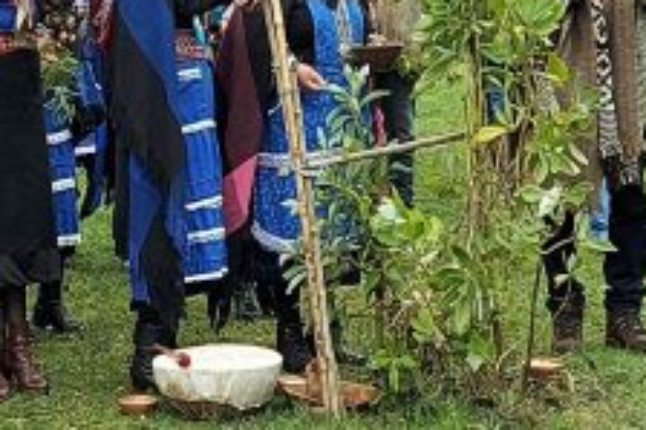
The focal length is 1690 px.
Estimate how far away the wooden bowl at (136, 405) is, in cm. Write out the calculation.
Edges: (117, 403), (159, 403)
True span: about 14.2 cm
Span in the image = 159 - 117 = 42 px
Depth = focal length * true span / span in the image = 1690 * 14.2 / 42 = 571.4 cm
